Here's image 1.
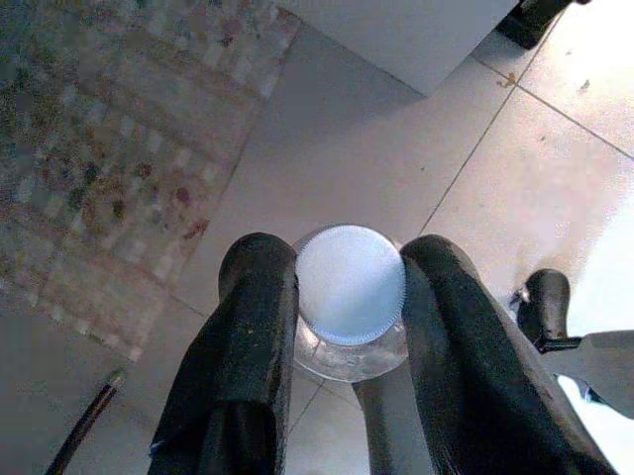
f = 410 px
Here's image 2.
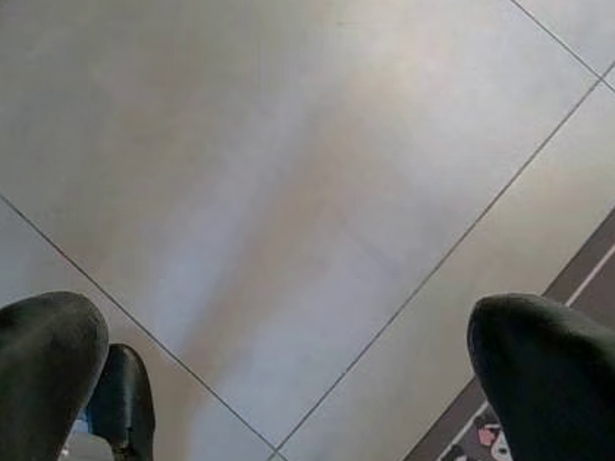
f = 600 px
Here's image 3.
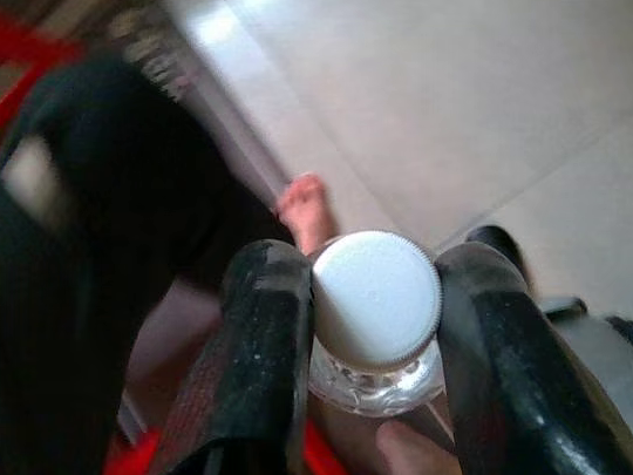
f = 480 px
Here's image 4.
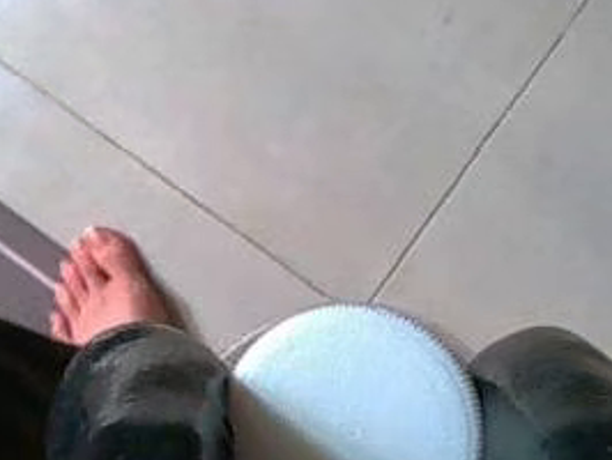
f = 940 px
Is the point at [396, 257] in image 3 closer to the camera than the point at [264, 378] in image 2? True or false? True.
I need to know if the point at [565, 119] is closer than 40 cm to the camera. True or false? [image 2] False.
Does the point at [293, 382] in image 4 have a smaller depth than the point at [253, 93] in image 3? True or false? True.
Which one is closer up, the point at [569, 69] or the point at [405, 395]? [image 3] The point at [405, 395].
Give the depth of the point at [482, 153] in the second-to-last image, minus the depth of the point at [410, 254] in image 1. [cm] 53.5 cm.
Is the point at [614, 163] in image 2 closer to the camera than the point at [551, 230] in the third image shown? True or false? False.
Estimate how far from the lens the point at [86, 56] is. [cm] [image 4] ~69.3 cm.
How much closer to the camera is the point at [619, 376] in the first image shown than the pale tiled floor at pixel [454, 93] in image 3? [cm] 23.3 cm.
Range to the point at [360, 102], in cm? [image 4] ~66.2 cm.
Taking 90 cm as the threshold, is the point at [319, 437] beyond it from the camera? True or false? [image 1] False.
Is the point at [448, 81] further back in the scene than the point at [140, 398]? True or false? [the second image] True.
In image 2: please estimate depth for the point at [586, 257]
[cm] ~70.3 cm.
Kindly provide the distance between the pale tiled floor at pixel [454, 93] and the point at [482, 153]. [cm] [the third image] ~9.1 cm.
